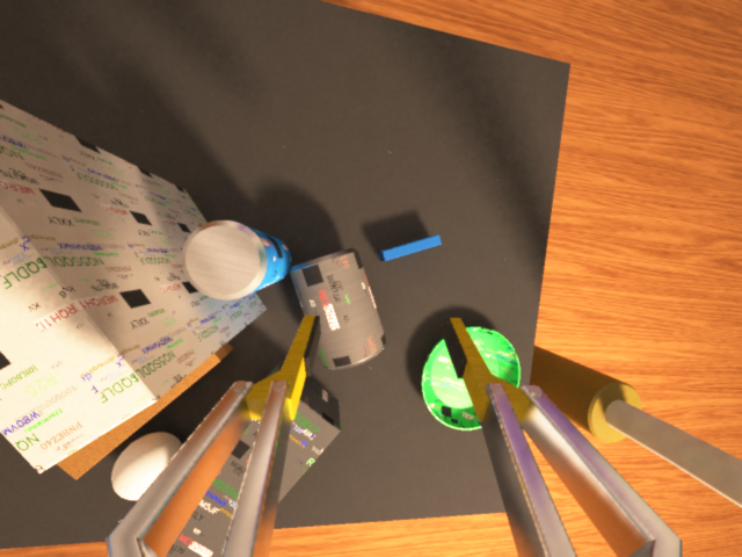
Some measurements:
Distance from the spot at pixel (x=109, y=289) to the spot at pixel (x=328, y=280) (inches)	6
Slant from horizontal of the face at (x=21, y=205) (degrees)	90
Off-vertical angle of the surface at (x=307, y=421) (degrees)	90
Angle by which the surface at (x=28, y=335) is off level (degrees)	0
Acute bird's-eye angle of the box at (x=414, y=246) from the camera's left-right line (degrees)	16
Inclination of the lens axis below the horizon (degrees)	80
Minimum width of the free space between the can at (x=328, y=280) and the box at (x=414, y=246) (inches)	1
